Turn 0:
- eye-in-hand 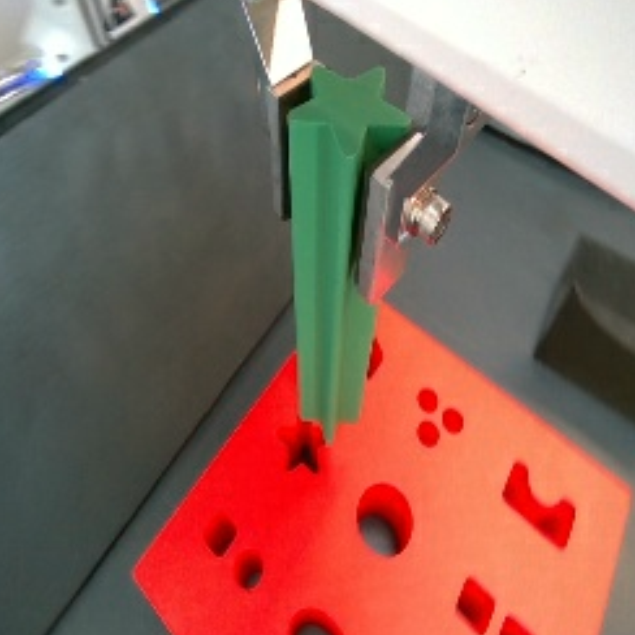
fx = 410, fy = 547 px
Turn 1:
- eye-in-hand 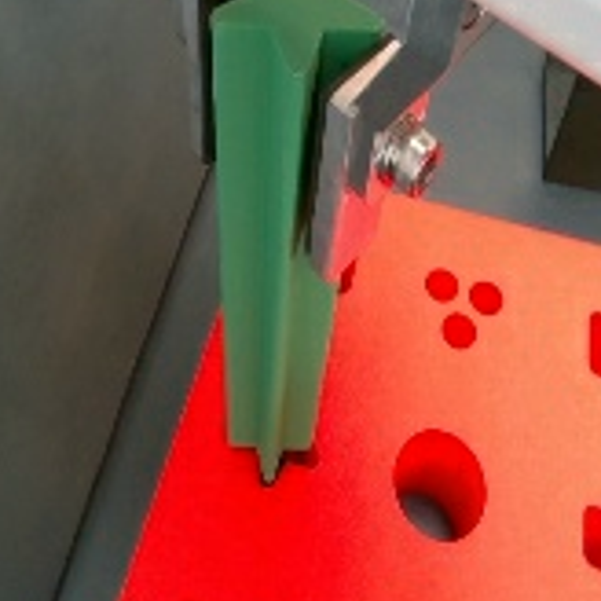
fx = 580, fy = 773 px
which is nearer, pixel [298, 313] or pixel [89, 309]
Pixel [298, 313]
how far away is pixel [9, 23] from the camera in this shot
28.4 centimetres
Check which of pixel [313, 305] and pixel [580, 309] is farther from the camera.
Pixel [580, 309]
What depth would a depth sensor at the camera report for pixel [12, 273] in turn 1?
26.3 centimetres
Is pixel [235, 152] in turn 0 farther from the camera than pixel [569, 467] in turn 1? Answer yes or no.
Yes
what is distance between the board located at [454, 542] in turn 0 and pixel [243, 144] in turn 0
29.3 centimetres
